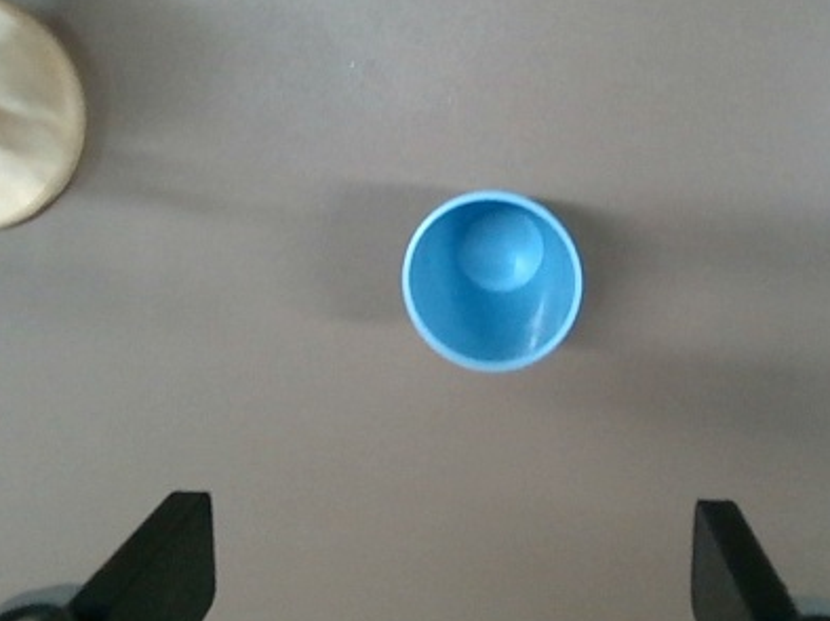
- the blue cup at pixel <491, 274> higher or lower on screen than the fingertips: higher
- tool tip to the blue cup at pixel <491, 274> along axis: 29.8 cm
